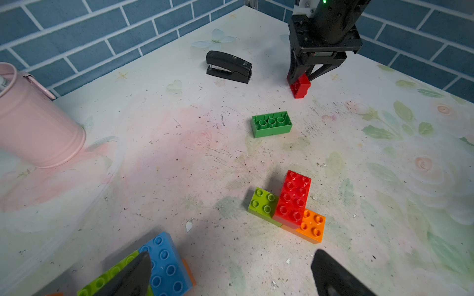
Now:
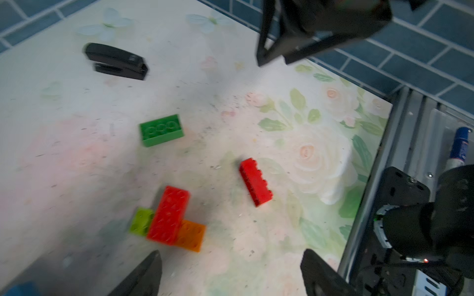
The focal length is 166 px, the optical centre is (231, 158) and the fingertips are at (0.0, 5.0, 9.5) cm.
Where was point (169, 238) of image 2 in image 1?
[299, 219]
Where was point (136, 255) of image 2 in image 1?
[250, 234]
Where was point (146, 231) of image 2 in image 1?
[268, 209]
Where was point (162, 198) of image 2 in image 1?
[285, 181]
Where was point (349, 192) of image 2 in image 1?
out of view
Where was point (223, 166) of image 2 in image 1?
[329, 165]
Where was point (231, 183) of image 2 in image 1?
[340, 182]
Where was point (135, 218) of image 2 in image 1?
[255, 196]
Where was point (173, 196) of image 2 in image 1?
[297, 181]
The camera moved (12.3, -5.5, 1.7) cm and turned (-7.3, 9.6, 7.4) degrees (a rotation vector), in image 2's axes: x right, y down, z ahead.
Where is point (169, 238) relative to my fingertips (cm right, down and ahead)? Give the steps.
Match in image 1: (299, 219)
Lens distortion: small
With the camera's turn undone = (299, 219) rotated by (7.3, -9.6, -7.4) degrees = (272, 187)
Parallax in x = 272 - 169 = 103 px
Pixels from centre = 272 - 231 = 41 px
Depth = (focal length * move right - pixels from centre * move ahead) / parallax = (166 * 12.3 - 41 * 1.7) / 103 = (2041.8 - 69.7) / 103 = 1972.1 / 103 = 19.1 cm
Right of the camera ~ -7.2 cm
Down from the camera ~ 8.6 cm
From the fingertips = (right, down, depth) - fingertips = (-7.2, 8.6, 19.1) - (0.0, 5.0, 9.5) = (-7.2, 3.6, 9.6) cm
Would closing now pinch that exact spot? no
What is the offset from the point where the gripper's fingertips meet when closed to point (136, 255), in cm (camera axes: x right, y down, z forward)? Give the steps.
Match in image 1: (250, 234)
Lens distortion: small
With the camera's turn undone = (250, 234) rotated by (7.3, -9.6, -7.4) degrees = (230, 208)
Parallax in x = 230 - 136 = 94 px
Pixels from centre = 230 - 231 = -1 px
Depth = (focal length * move right - pixels from centre * move ahead) / parallax = (166 * 12.3 - (-1) * 1.7) / 94 = (2041.8 - (-1.7)) / 94 = 2043.5 / 94 = 21.7 cm
Right of the camera ~ -12.4 cm
Down from the camera ~ 11.9 cm
From the fingertips = (right, down, depth) - fingertips = (-12.4, 11.9, 21.7) - (0.0, 5.0, 9.5) = (-12.4, 6.9, 12.2) cm
Would closing now pinch that exact spot? no
